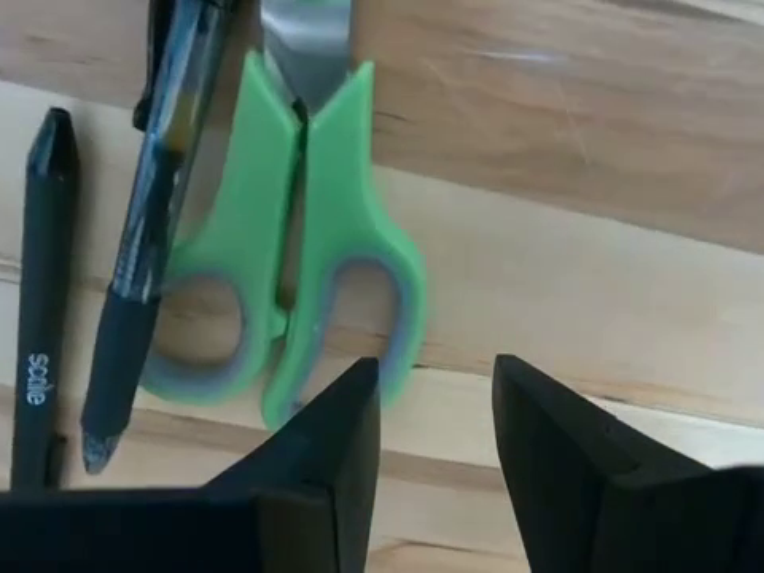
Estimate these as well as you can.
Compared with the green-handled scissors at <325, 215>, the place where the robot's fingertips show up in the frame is lower.
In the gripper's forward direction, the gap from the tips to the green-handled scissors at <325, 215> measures 1.3cm.
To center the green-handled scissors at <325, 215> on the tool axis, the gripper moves 2.2cm left and 3.1cm up.
